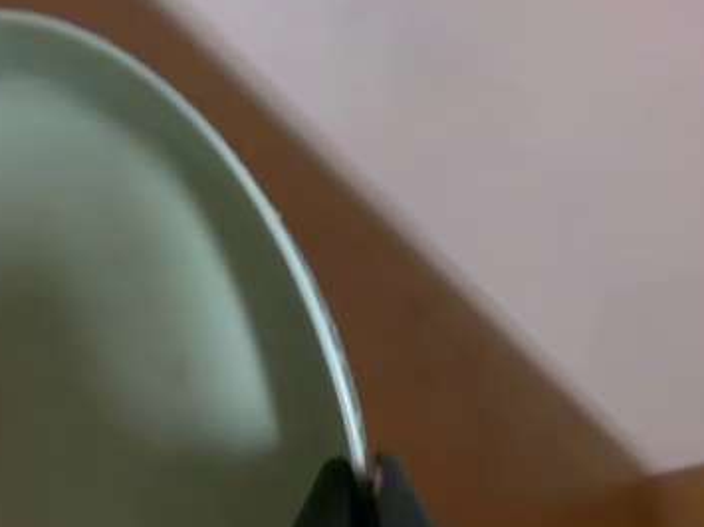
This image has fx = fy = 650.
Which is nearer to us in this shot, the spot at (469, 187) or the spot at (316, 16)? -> the spot at (316, 16)
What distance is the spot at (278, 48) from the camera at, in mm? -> 544 millimeters
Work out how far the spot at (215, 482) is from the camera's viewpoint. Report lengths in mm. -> 123 millimeters
